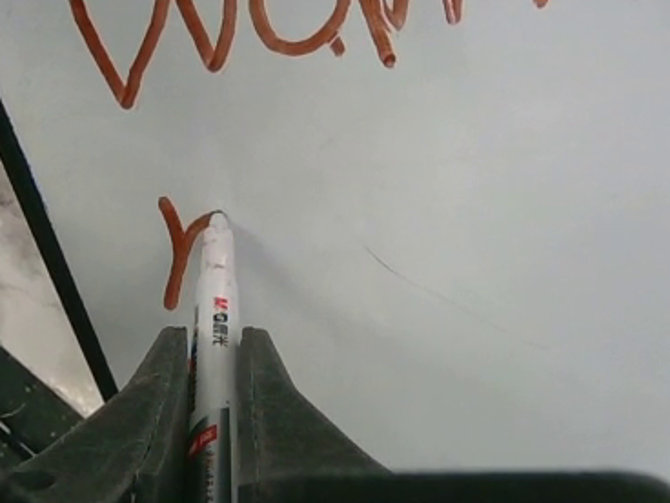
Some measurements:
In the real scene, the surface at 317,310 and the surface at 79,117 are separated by 80 mm, point to point.
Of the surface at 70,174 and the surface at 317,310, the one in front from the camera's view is the surface at 70,174.
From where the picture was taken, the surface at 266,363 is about 119 mm away.
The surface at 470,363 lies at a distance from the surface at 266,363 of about 109 mm.
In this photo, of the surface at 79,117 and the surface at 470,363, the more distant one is the surface at 470,363.
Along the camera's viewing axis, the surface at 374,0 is 151 mm out.
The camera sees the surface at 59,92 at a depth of 151 mm.
